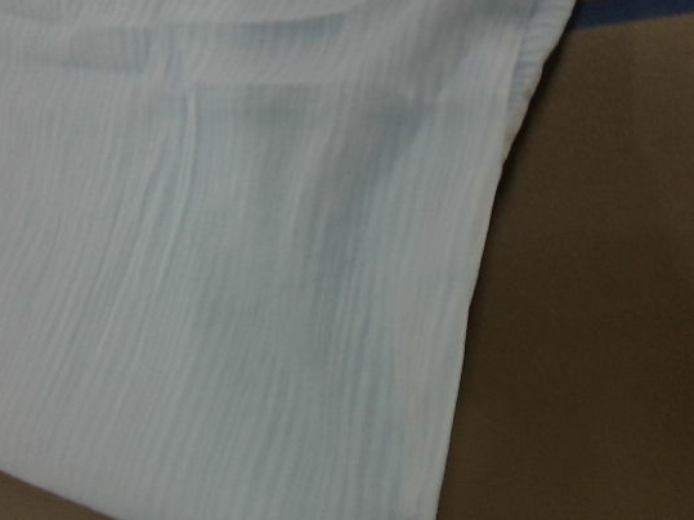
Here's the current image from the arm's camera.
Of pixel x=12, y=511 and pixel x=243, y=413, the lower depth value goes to pixel x=243, y=413.
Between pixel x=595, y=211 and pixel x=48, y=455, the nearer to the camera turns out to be pixel x=595, y=211.
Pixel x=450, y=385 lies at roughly 20.3cm from the camera.
